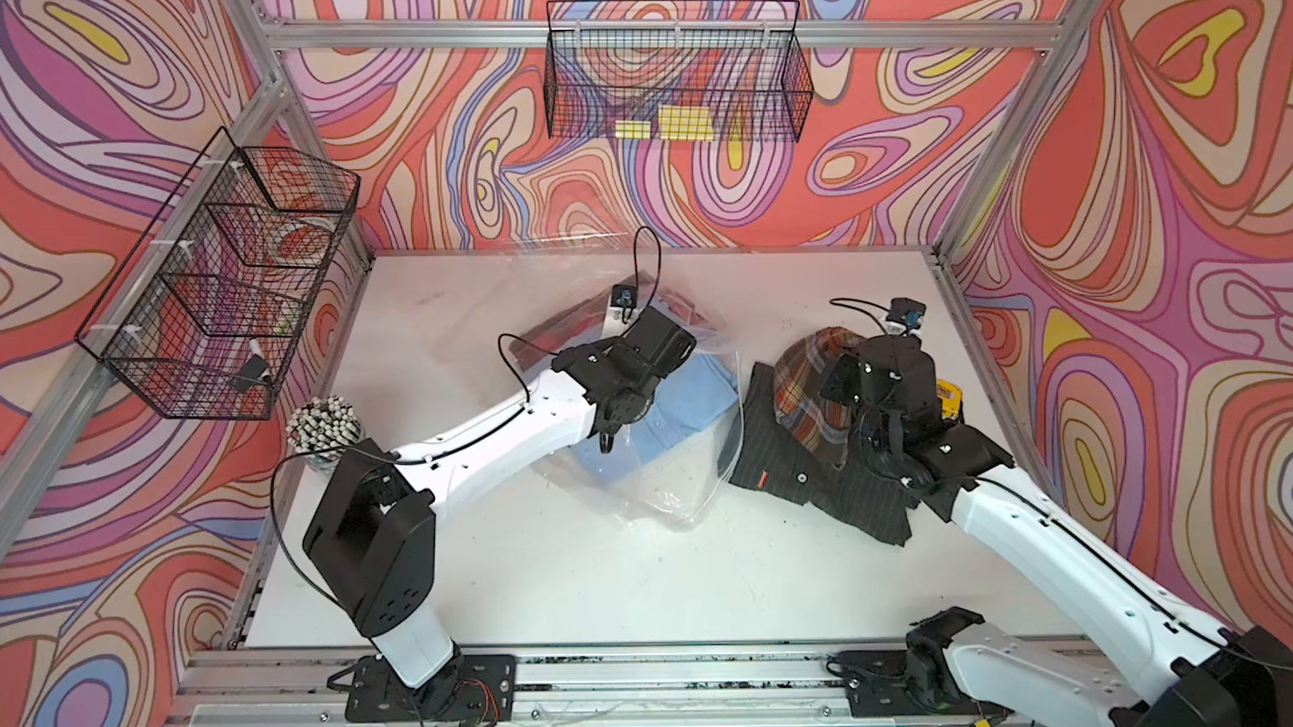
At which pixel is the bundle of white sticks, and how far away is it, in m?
(319, 424), 0.774 m
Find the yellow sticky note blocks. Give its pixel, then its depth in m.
(676, 125), 0.847 m
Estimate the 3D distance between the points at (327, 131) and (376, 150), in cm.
8.2
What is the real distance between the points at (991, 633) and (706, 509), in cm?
36.8
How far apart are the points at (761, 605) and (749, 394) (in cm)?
30.9
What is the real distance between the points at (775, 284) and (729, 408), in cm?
32.5
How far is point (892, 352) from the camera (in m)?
0.61
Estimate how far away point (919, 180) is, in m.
1.16
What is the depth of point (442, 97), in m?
1.02
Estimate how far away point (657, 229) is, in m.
1.24
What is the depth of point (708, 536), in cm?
87.9
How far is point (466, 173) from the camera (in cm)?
113.2
